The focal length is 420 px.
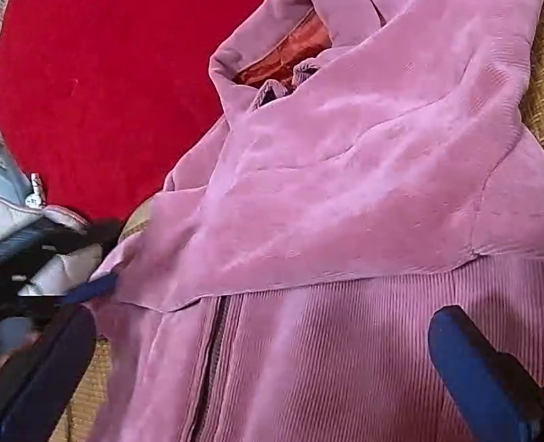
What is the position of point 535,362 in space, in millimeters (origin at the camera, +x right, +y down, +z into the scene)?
(84, 47, 112)

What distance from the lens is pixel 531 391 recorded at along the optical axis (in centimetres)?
7.3

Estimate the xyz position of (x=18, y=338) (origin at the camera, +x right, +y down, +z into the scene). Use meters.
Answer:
(-0.177, 0.087, 0.253)

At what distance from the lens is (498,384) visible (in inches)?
3.07

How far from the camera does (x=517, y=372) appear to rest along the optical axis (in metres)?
0.080

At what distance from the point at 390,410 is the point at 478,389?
0.066 m

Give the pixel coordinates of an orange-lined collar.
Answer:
(285, 50)

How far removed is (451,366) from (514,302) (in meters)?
0.047

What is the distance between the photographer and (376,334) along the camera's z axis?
0.559 ft

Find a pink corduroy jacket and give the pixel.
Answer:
(353,249)

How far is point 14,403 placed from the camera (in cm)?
6.8

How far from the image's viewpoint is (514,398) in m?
0.072

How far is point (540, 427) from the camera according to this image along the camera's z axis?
63mm

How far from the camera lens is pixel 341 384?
0.539 feet
